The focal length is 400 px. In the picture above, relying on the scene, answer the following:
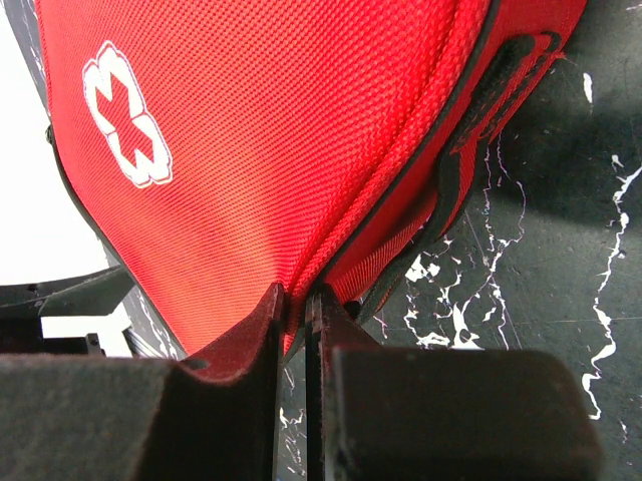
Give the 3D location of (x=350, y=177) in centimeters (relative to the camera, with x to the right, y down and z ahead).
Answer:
(0.8, -1.8, 10.5)

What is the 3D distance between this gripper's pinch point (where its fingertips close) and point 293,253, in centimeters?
2.4

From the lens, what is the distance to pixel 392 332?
0.255 metres

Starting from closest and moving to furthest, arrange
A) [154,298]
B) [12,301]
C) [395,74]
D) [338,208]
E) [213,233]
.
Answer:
[395,74]
[338,208]
[213,233]
[154,298]
[12,301]

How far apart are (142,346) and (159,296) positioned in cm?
57.2

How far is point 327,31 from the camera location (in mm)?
96

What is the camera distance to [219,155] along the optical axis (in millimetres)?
140

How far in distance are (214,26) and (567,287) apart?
0.170m

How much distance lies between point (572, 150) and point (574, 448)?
0.149 metres

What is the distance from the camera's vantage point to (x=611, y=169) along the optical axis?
0.142 meters

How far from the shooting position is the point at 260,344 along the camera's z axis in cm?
8.4

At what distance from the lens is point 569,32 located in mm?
130

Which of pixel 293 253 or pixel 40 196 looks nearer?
pixel 293 253

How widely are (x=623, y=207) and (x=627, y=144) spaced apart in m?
0.023

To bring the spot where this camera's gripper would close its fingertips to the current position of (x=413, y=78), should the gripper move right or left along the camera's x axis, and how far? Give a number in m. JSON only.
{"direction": "right", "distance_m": 0.029}

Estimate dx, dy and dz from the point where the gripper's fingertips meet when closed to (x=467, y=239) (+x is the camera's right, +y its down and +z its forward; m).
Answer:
(0.079, -0.019, 0.043)

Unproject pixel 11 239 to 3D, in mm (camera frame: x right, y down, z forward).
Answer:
(-458, -6, 576)

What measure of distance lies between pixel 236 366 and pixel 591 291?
0.159 metres

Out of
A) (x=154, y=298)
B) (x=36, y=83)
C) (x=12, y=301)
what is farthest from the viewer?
(x=36, y=83)

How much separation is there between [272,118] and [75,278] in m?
0.267

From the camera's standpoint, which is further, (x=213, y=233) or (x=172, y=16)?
(x=213, y=233)

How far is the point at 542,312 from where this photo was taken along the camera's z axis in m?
0.182

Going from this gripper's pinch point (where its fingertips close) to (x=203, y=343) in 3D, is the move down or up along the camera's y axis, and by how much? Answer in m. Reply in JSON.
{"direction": "down", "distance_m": 0.038}

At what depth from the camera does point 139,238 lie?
21.6 centimetres

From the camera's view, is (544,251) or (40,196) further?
(40,196)

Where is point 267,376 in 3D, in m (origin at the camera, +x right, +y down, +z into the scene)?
(-0.010, 0.024, 0.072)

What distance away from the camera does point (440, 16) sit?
81 millimetres
